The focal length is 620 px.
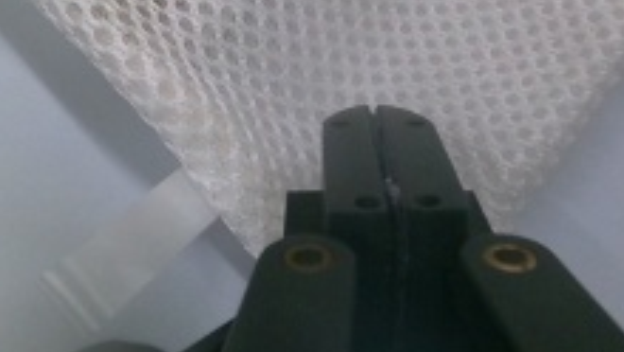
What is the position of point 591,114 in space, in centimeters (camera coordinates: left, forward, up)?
(-5.1, 11.2, 1.1)

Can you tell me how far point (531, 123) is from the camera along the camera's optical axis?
10.5 centimetres

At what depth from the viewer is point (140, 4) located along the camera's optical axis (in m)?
0.128

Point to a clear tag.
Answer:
[131, 242]

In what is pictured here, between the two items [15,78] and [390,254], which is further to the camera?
[15,78]

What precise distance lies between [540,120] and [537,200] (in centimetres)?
1.4

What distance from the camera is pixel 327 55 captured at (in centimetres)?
12.0

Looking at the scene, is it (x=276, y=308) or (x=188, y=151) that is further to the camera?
(x=188, y=151)

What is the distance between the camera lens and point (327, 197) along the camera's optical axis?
0.262 ft

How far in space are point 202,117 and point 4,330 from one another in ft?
0.186

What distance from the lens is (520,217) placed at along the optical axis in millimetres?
102

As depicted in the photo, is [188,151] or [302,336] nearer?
[302,336]

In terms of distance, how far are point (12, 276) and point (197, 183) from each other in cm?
4.8

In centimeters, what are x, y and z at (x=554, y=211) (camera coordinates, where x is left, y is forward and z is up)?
(-4.4, 11.1, -0.6)

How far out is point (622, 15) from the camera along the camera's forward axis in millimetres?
110

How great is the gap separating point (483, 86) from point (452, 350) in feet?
0.173

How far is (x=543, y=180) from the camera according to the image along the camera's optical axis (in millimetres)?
104

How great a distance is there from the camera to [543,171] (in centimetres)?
10.3
